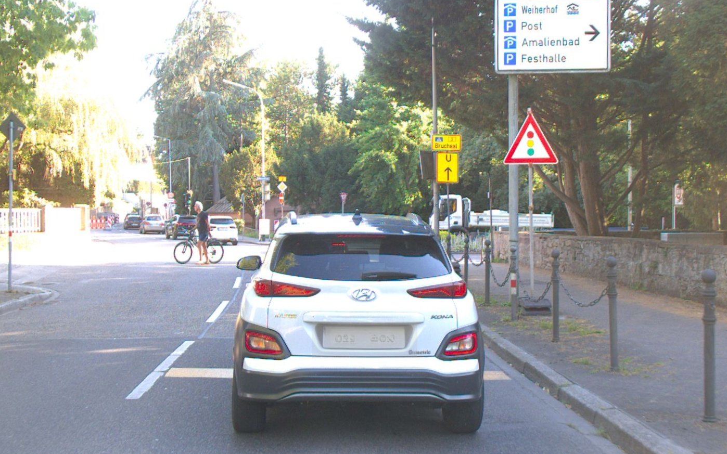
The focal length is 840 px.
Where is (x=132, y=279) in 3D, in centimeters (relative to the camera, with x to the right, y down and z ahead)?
(-558, 121, 2010)

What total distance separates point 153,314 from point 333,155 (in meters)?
46.2

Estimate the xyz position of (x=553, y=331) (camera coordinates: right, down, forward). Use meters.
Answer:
(2.42, 1.27, 10.85)

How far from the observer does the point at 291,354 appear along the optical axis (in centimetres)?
537

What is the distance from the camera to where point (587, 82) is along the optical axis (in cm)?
1951

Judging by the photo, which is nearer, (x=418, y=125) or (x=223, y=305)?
(x=223, y=305)

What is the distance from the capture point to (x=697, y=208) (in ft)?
102

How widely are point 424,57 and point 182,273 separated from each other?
853 centimetres

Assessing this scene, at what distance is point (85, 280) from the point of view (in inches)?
789

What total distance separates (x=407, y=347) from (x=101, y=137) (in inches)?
1102

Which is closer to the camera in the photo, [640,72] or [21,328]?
[21,328]

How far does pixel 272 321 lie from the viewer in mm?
5470

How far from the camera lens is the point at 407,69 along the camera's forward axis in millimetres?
23702

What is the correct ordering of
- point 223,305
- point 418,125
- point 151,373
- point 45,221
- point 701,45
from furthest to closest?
point 418,125 → point 45,221 → point 223,305 → point 701,45 → point 151,373

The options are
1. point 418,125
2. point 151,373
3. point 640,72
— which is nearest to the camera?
point 151,373

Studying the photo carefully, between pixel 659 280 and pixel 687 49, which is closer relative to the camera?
pixel 687 49

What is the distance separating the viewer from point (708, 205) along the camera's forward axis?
31.3 m

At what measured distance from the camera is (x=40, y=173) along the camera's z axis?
3783 cm

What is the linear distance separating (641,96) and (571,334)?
9.90m

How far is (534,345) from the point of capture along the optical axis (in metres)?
9.75

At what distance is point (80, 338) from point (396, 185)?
47.5 m

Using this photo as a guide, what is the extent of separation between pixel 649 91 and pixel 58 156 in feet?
89.2

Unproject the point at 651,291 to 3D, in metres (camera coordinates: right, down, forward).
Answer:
(5.11, 1.09, 15.12)
